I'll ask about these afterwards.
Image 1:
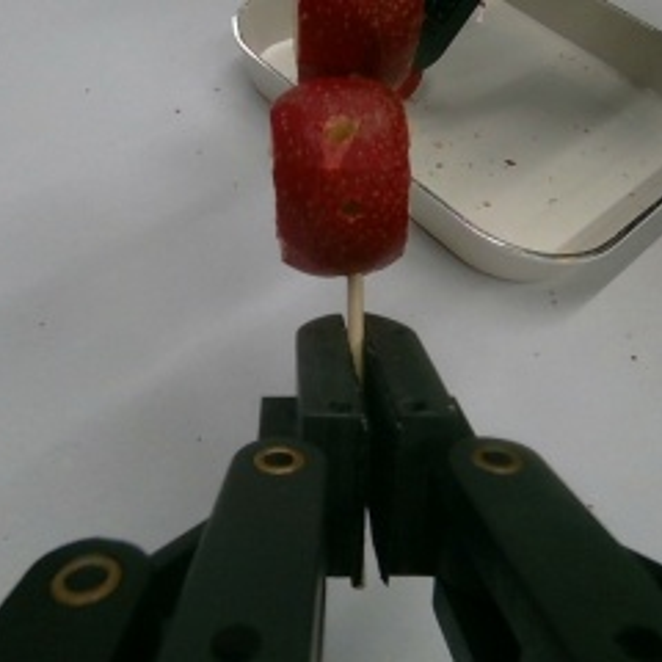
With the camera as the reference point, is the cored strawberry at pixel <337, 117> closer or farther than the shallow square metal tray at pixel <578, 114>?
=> closer
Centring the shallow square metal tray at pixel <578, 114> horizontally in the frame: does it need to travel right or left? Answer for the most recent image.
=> left
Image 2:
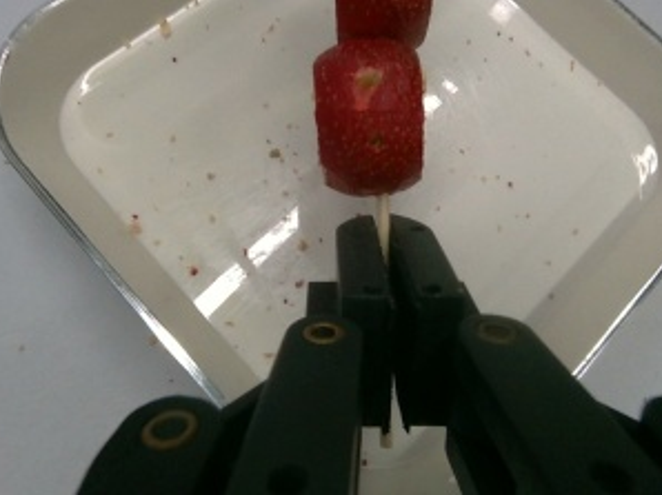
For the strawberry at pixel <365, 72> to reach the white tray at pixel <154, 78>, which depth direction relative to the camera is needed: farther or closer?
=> farther
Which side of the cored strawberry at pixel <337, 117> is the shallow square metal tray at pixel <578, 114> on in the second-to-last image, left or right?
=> right
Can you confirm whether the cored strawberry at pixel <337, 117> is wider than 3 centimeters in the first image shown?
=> no
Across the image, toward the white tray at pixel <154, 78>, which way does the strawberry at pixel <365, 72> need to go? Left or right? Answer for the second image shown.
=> left
